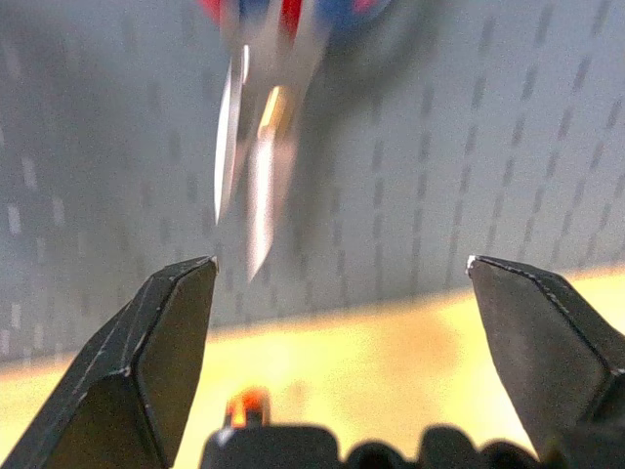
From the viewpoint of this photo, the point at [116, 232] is 21.9 cm away.
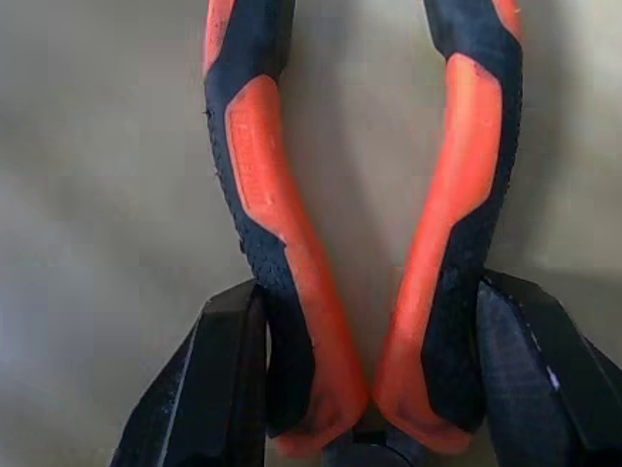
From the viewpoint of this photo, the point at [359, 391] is 8.6 cm away.
